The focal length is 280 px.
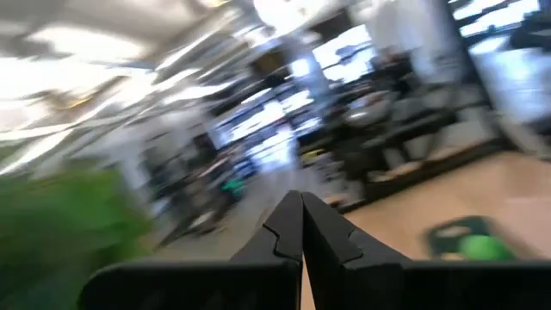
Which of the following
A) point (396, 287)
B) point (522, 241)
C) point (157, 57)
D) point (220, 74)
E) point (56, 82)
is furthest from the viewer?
point (220, 74)

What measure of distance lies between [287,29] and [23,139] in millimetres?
3493

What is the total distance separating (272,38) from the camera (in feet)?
11.13

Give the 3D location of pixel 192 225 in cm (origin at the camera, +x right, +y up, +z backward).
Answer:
(-125.1, -98.7, -407.7)

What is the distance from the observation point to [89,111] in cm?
358.4

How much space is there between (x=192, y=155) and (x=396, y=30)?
3.00m

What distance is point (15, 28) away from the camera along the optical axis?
7.421ft

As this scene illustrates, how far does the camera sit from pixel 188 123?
3.94 meters

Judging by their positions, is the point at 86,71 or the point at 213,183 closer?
the point at 86,71

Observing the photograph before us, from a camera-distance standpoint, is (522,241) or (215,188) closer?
(522,241)

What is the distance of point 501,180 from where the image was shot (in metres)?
0.60

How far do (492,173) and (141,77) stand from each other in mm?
3845

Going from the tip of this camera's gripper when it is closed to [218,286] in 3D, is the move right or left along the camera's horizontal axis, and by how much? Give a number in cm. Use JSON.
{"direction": "left", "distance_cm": 1.8}

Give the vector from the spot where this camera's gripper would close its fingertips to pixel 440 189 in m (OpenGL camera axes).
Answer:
(0.396, -0.059, -0.583)

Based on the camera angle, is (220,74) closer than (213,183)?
Yes

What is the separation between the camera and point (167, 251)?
12.799 ft

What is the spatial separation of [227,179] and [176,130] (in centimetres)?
101.1

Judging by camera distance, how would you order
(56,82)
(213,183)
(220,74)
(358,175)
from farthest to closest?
(213,183) → (220,74) → (56,82) → (358,175)

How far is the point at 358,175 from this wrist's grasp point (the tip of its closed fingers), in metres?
0.77

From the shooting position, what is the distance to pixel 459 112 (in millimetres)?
1018

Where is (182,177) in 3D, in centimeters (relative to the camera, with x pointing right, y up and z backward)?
(-137.3, -29.0, -403.3)

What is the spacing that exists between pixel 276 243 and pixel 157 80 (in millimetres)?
4043

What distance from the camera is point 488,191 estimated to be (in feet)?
1.93

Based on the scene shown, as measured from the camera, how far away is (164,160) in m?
4.01

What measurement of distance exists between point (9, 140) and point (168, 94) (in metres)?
1.91

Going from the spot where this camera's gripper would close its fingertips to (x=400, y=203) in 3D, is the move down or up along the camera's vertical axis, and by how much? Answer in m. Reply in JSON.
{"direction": "down", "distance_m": 0.100}

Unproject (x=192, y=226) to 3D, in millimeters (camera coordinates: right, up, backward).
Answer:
(-1251, -1012, -4075)
